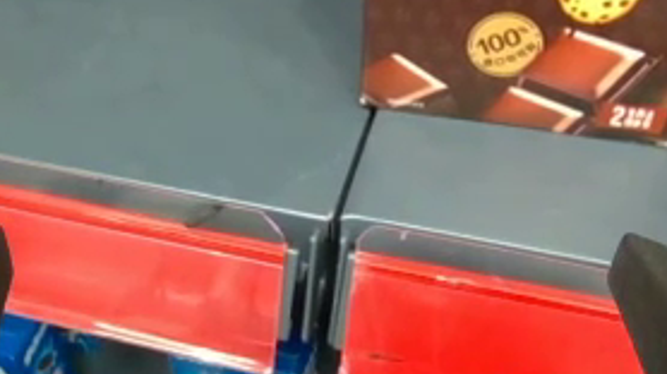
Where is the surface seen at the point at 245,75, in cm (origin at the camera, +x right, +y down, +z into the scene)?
(-3.0, -3.7, 26.7)

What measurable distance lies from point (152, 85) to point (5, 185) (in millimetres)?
58

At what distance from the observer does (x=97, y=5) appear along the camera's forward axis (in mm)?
297

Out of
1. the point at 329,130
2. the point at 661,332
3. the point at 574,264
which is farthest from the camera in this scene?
the point at 329,130

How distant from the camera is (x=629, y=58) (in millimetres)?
225

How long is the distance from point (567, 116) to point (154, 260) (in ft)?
0.421

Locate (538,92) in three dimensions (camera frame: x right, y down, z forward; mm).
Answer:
(58, -26, 236)

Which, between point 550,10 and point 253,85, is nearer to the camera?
point 550,10

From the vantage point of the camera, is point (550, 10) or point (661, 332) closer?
point (661, 332)

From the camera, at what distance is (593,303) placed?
0.206 meters

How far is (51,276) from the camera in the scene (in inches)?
9.51

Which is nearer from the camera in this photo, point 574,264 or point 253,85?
point 574,264

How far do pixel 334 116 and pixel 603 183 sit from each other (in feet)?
0.266

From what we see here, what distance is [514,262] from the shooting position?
0.210 m

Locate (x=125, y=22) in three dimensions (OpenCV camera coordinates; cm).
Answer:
(-7.6, -5.9, 28.9)

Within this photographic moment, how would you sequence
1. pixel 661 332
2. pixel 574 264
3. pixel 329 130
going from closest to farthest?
pixel 661 332
pixel 574 264
pixel 329 130

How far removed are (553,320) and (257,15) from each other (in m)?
0.154

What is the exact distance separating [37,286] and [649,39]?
0.193 metres

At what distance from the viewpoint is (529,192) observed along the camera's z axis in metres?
0.224

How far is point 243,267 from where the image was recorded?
0.224 meters

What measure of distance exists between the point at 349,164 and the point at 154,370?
40.5cm

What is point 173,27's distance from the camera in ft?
0.940

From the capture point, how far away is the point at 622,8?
21.7 cm
